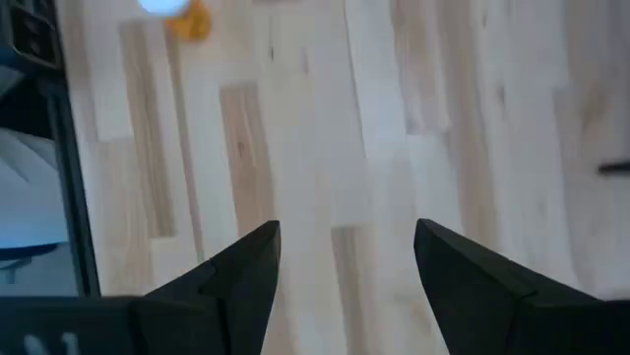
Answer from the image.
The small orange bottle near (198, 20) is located 27.3 cm from the end effector's fingertips.
